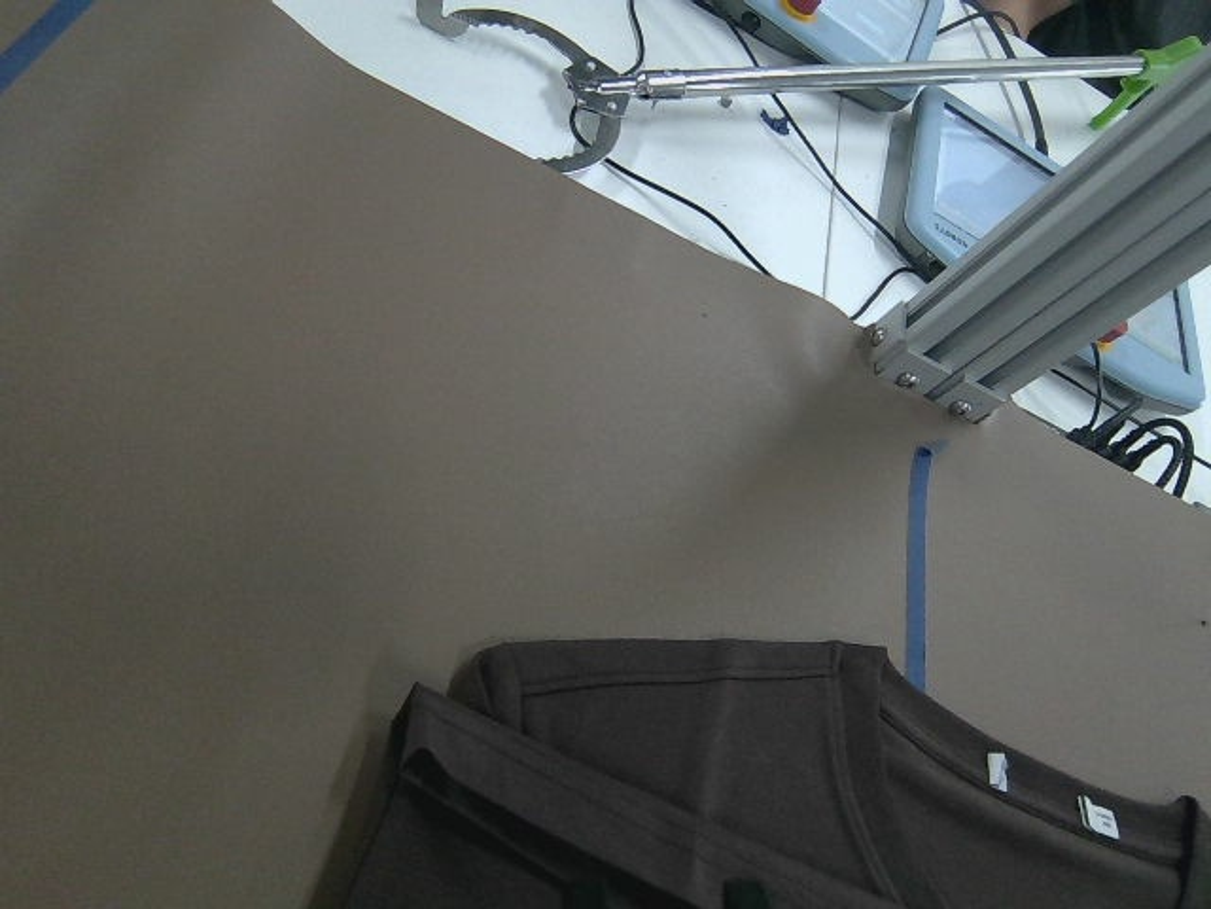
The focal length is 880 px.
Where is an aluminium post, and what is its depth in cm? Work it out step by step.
Pixel: (1022, 285)
Edges: (1034, 199), (1131, 315)
Size in the image = √((1131 − 1034)² + (315 − 199)²) = 151 px
Physical size ≈ 6.5 cm
Depth = focal length × physical size / size in the image = 880 × 6.5 / 151 = 37.9 cm
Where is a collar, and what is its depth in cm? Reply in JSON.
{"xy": [861, 741], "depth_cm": 32.9}
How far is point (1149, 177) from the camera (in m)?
0.317
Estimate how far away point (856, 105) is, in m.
0.751
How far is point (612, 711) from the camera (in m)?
0.293
